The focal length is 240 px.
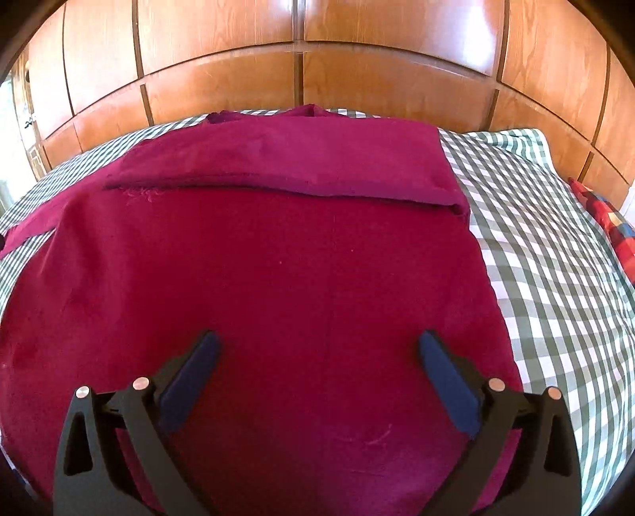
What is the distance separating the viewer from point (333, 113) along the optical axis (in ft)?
0.902

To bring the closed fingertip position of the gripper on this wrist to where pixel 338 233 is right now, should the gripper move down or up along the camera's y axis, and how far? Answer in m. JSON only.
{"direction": "up", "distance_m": 0.054}

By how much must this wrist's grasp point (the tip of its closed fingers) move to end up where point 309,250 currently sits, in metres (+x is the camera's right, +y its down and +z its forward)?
(-0.005, -0.044, 0.002)

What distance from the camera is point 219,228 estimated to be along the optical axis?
14.1 centimetres

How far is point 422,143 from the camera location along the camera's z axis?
0.631 ft

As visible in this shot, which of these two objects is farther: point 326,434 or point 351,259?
point 351,259

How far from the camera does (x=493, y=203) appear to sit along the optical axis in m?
0.199

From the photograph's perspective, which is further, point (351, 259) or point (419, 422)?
point (351, 259)

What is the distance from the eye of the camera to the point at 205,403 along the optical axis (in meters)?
0.082

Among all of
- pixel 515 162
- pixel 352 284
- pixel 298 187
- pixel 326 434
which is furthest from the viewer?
pixel 515 162

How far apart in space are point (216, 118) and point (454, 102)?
418 mm

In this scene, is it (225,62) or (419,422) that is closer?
(419,422)

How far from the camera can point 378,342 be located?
3.98 inches

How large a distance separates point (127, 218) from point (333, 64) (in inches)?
15.69

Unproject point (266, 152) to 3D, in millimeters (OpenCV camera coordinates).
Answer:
(-41, -91, 181)

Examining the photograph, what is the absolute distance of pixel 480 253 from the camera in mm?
132

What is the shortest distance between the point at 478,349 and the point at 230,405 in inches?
4.46

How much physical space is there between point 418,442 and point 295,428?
0.049 meters

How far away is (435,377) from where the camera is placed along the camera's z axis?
0.083 meters

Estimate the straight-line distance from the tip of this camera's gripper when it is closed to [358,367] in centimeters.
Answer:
3.9

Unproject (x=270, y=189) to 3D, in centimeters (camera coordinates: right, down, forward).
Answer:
(-3.2, -5.2, 16.3)

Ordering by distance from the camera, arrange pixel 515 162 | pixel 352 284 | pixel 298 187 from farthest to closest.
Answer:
1. pixel 515 162
2. pixel 298 187
3. pixel 352 284

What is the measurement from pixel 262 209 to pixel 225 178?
1.77 inches

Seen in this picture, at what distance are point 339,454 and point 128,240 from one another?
0.582 ft

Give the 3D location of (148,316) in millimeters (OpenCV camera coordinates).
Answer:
(-87, 27, 103)

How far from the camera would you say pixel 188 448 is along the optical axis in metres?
0.068

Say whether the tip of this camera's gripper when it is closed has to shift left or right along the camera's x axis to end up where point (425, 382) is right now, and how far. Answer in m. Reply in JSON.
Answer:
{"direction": "right", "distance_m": 0.045}
